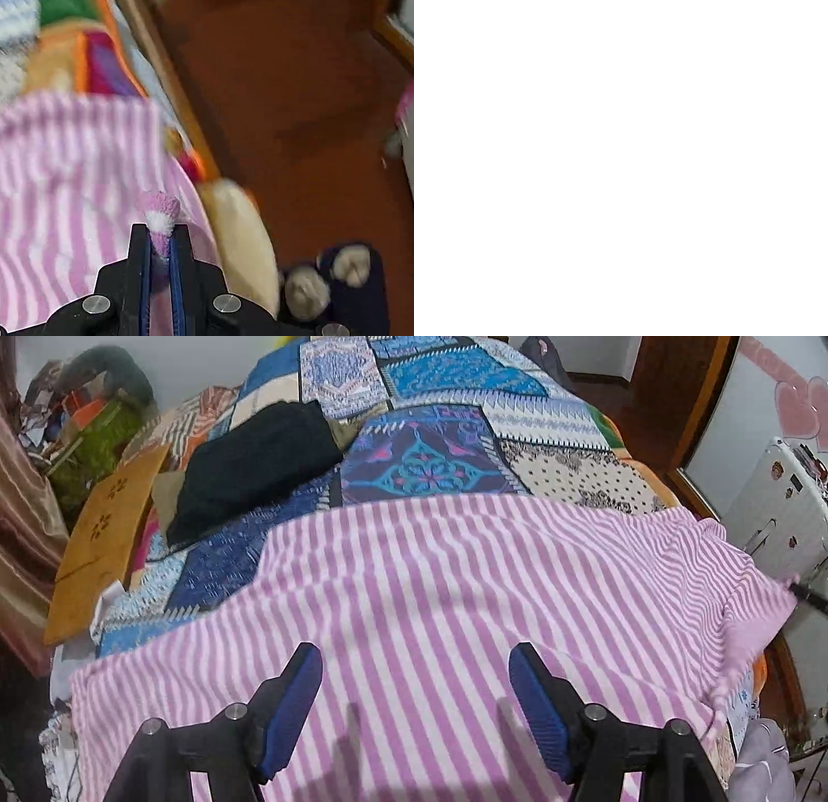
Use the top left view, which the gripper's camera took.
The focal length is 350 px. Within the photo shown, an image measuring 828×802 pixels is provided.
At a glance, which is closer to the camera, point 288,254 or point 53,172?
point 53,172

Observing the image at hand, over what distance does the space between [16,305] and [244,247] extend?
0.165 metres

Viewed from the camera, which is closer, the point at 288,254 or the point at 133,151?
the point at 133,151

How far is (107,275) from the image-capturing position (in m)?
0.091

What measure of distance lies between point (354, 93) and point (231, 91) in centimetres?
36.6

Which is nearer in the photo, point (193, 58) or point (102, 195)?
point (102, 195)

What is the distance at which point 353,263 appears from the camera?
1.953ft

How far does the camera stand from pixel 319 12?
1.172 metres

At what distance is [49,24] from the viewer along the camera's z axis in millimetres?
391

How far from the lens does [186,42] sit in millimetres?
1111

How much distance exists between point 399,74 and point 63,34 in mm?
993

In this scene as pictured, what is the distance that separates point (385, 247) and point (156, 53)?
621mm

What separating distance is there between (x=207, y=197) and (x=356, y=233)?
0.569 metres

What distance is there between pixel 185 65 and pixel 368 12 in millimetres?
773

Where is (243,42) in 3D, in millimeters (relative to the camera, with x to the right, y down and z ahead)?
(129, -408, 1091)

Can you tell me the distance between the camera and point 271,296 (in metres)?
0.239

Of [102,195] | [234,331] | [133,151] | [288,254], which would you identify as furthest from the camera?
[288,254]

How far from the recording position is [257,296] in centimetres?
23.7

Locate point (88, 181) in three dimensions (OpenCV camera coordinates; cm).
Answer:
(-8.0, 1.0, 22.8)

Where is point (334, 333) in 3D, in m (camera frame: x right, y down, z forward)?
(0.030, 0.037, 0.069)

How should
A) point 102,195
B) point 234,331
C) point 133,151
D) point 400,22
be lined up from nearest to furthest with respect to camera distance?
1. point 234,331
2. point 102,195
3. point 133,151
4. point 400,22

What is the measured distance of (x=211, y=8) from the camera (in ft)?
4.004

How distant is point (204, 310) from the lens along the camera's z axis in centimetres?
8.1
